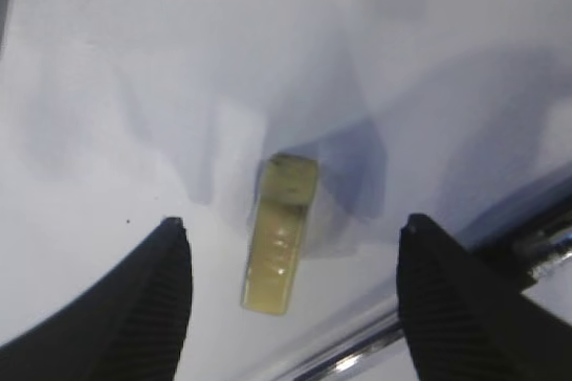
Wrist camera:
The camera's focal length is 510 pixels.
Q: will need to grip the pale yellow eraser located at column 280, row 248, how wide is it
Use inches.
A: 0.4 in
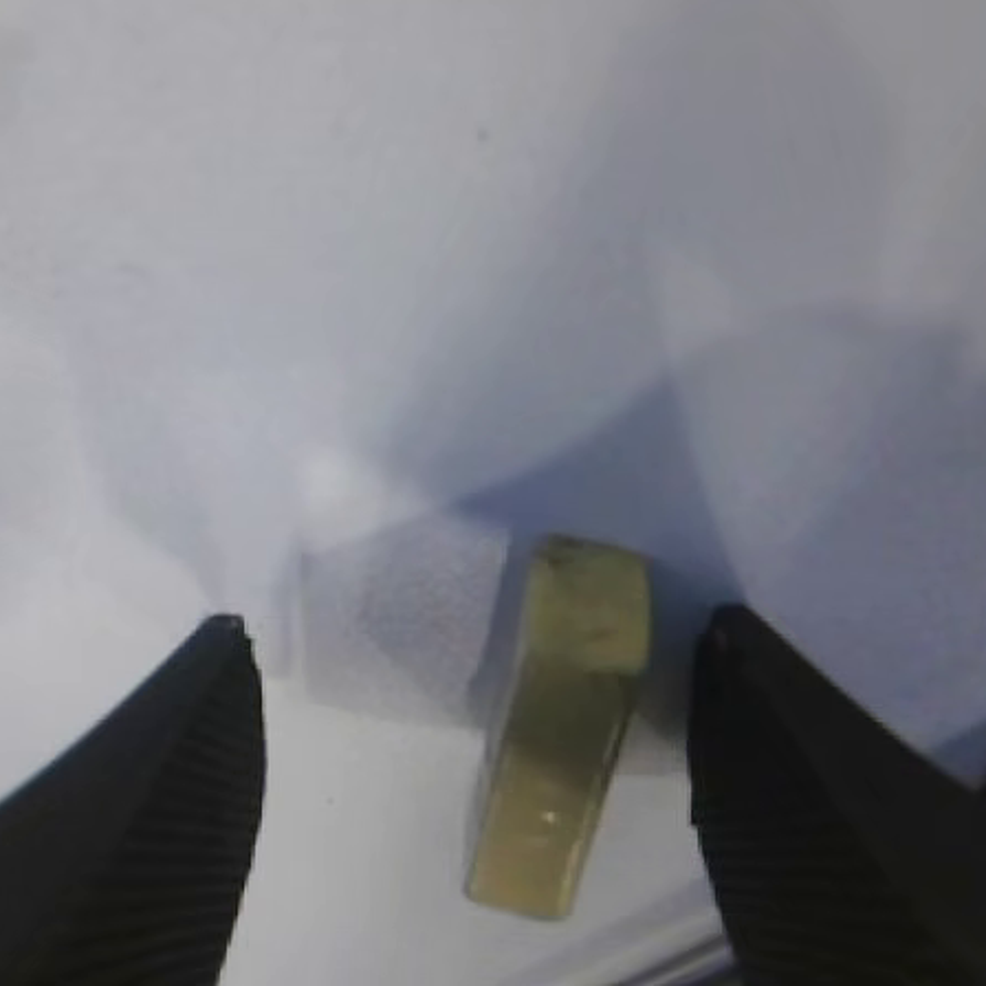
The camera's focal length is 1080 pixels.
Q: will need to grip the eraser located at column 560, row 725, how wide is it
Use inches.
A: 0.5 in
